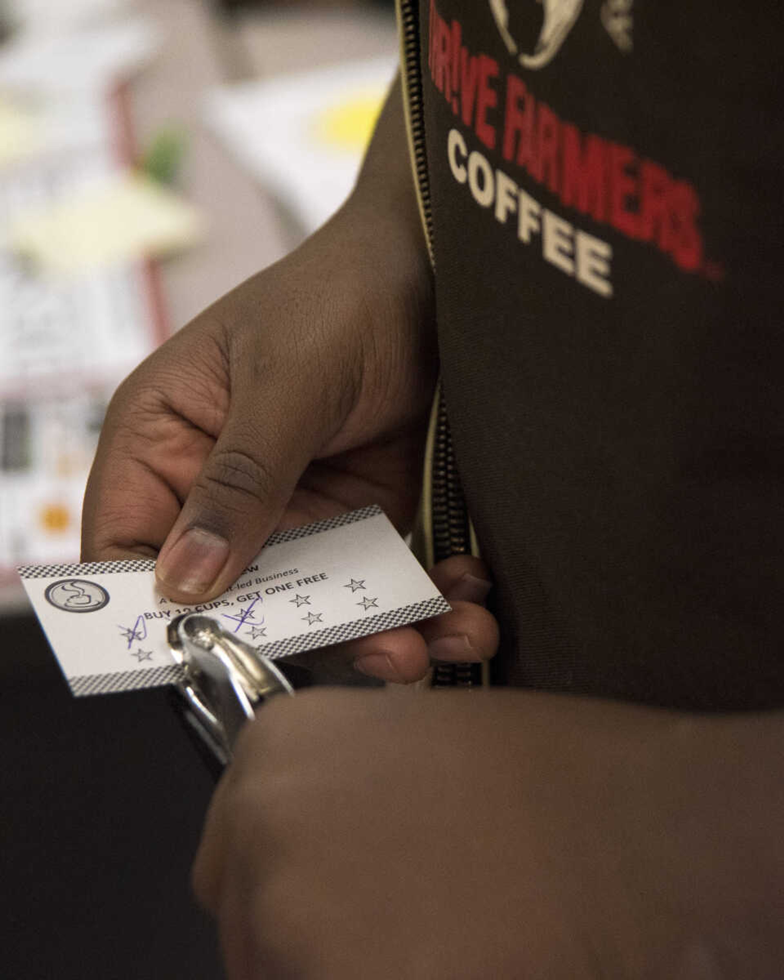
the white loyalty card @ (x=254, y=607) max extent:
3.3 in
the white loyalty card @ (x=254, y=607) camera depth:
15.3 in
